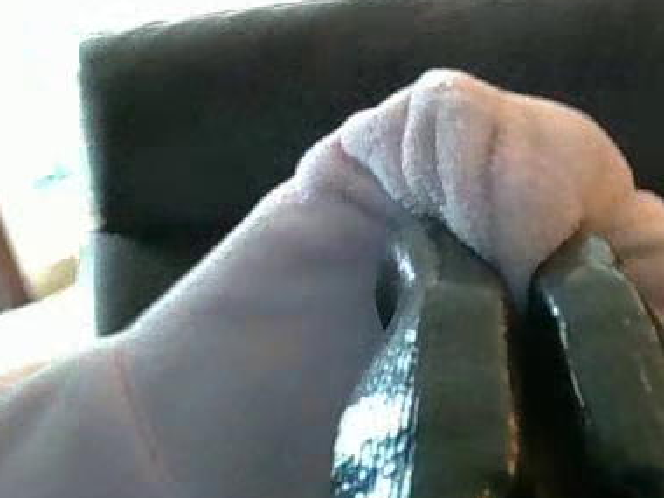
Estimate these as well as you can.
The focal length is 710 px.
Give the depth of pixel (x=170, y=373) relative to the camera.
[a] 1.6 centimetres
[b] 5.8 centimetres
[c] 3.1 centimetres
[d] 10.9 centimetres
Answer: d
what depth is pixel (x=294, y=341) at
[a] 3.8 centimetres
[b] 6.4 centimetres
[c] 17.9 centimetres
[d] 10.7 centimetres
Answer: d
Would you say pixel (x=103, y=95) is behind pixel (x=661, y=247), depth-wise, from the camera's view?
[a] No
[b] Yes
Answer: b
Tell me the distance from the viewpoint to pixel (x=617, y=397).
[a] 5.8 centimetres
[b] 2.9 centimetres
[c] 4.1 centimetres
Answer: a
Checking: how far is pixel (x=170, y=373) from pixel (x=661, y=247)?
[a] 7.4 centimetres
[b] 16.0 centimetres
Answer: a
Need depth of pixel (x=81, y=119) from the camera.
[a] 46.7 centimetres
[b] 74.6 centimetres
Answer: b
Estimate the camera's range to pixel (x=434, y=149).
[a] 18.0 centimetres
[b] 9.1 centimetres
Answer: b
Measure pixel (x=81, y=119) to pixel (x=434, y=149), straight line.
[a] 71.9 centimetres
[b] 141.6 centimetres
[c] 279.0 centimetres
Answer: a
